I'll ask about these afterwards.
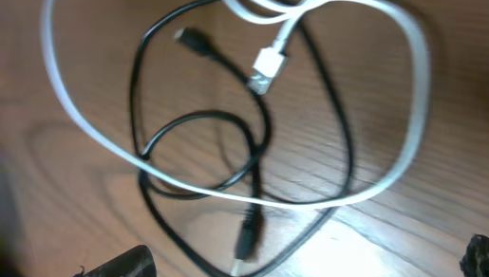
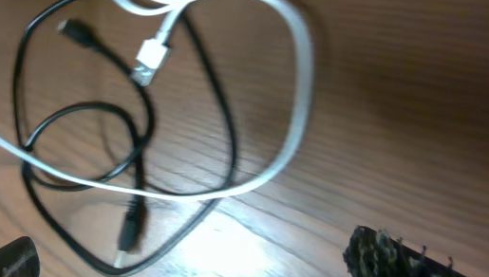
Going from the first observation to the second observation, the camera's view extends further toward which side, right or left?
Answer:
right
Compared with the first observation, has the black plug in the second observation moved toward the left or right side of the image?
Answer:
left
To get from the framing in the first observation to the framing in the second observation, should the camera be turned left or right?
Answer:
right
